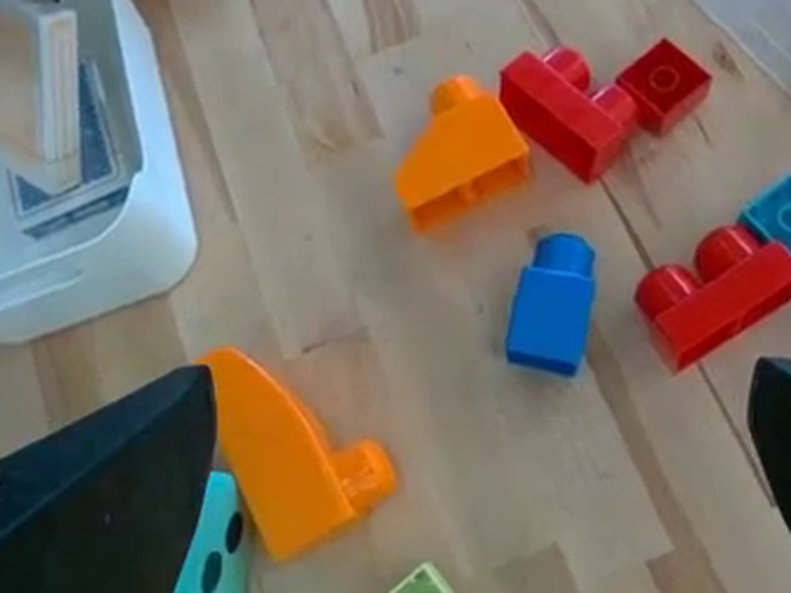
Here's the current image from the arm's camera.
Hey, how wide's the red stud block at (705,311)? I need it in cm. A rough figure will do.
4
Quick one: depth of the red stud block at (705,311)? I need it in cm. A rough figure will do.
31
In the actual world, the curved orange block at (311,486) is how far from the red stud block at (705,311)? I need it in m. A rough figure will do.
0.18
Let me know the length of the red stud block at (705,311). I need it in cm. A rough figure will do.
7
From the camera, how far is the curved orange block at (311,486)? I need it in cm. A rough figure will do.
32
